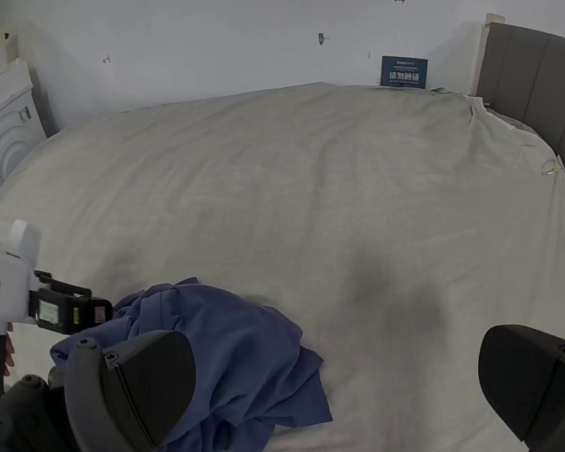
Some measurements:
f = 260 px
From the camera, how far is point (181, 236), in inches? Tell me briefly.
Answer:
Approximately 14.2 inches.
Which is farther out, point (278, 56) or point (362, 181)? Answer in a sentence.
Answer:
Point (278, 56) is deeper.
How far is point (265, 77) to point (411, 258), in inches? Tell me briefly.
Answer:
About 34.1 inches, straight-line.
